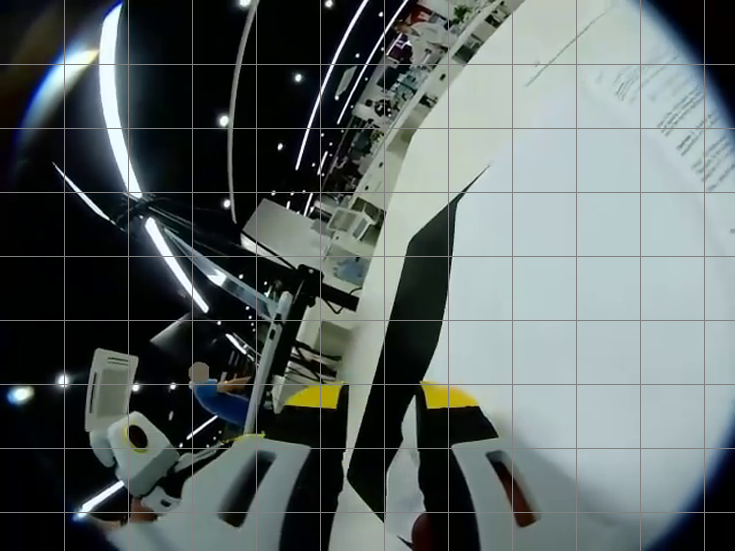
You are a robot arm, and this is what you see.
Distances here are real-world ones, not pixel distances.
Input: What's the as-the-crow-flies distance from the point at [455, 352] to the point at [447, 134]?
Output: approx. 42.8 cm
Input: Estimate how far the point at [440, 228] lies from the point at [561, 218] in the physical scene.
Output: approx. 16.5 cm
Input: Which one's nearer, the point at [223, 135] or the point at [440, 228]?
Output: the point at [440, 228]
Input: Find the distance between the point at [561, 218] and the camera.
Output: approx. 10.3 cm
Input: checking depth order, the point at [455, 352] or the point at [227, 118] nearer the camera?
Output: the point at [455, 352]
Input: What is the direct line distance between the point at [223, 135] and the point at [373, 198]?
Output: approx. 232.3 cm
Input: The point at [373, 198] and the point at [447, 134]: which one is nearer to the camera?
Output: the point at [447, 134]
